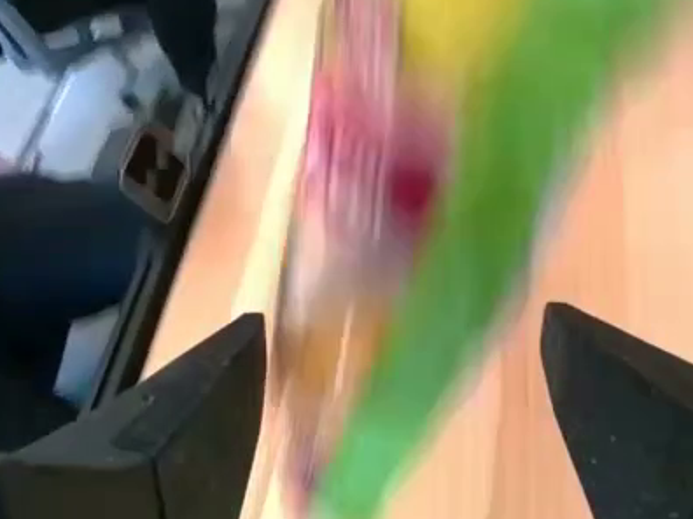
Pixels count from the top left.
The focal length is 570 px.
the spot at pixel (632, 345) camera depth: 8.8 centimetres
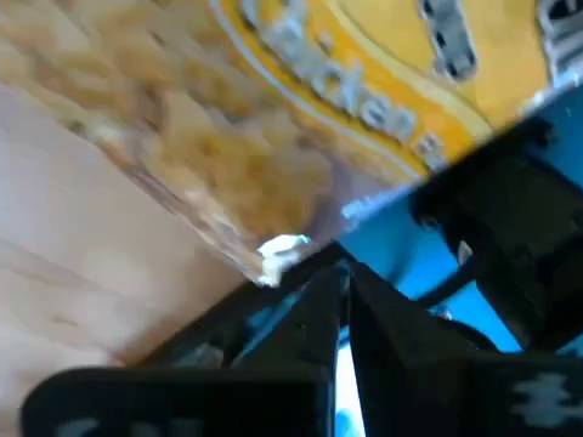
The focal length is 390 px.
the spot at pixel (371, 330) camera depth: 7.7 centimetres
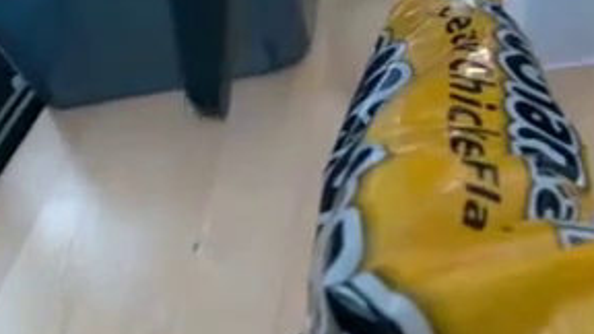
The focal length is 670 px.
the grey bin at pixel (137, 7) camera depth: 38.2 centimetres
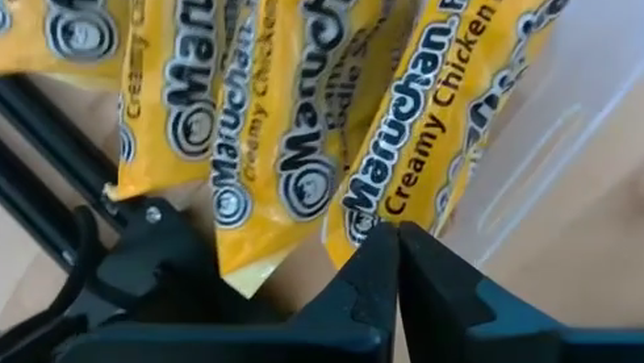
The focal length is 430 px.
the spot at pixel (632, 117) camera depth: 18.8 centimetres
